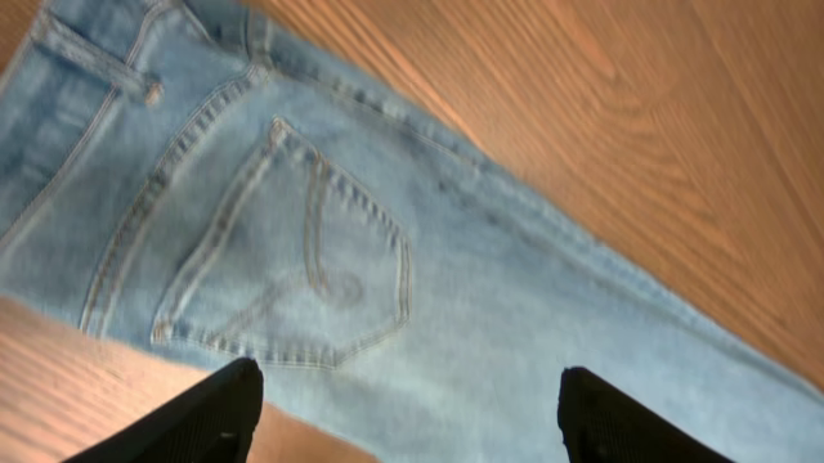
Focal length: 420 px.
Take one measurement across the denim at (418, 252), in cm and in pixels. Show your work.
Actual size ≈ 24.4 cm
Endpoints: (333, 432), (471, 143)
Size in pixels = √((471 − 333)² + (432 − 143)²) = 320 px
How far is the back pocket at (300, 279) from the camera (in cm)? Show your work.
Actual size ≈ 14.8 cm
Endpoints: (210, 226), (390, 333)
Size in pixels = √((390 − 210)² + (333 − 226)²) = 209 px
Depth = focal length × actual size ÷ size in pixels = 420 × 14.8 ÷ 209 = 29.7 cm
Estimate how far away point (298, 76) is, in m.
0.264
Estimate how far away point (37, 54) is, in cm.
22.4
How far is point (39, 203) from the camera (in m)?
0.237
